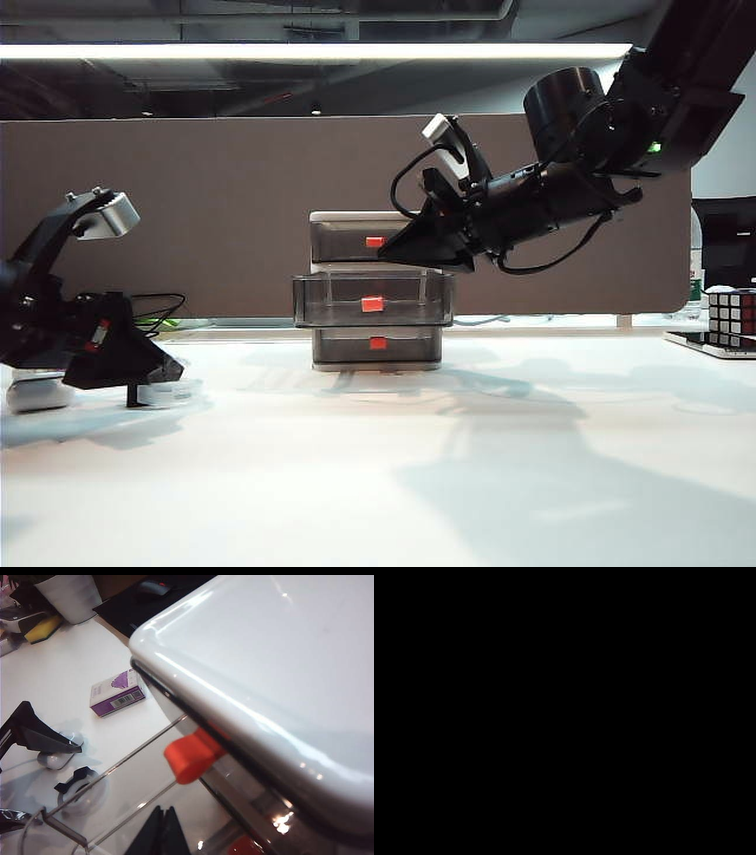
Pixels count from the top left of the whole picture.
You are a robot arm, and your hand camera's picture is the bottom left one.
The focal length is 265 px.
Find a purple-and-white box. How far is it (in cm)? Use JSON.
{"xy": [117, 693], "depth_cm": 36.7}
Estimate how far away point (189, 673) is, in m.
0.092
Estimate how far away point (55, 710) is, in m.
0.457
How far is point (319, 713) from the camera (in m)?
0.060
